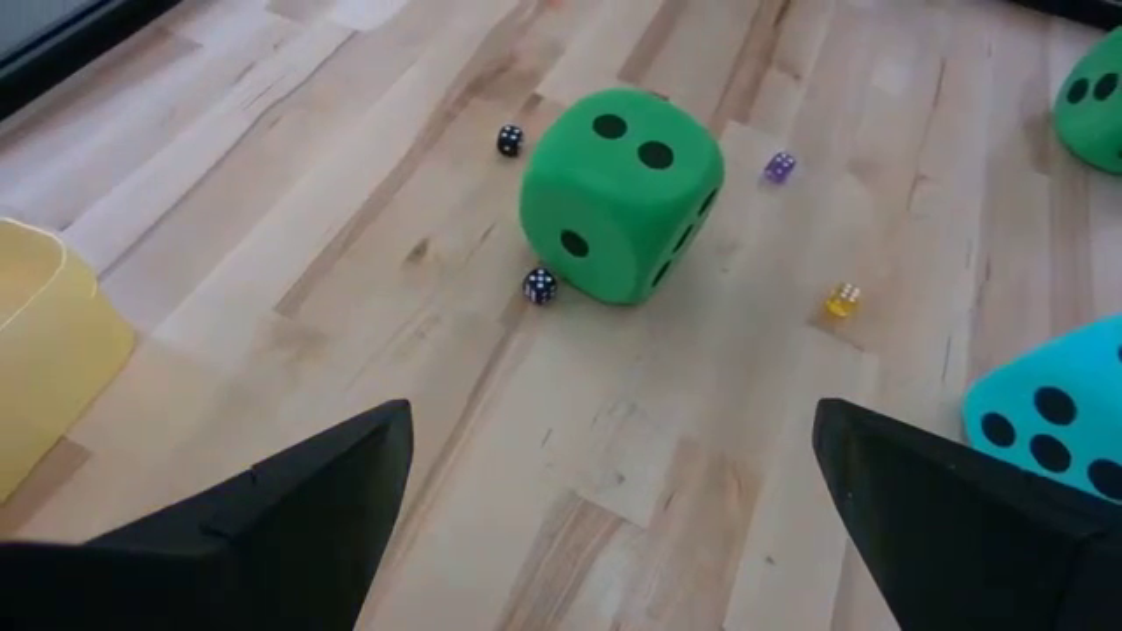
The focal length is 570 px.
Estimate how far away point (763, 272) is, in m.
0.333
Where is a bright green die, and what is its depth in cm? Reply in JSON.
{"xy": [624, 172], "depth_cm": 25.8}
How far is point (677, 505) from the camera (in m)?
0.261
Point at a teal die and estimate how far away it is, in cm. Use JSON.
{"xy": [1042, 412], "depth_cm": 24.6}
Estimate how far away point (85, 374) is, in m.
0.251
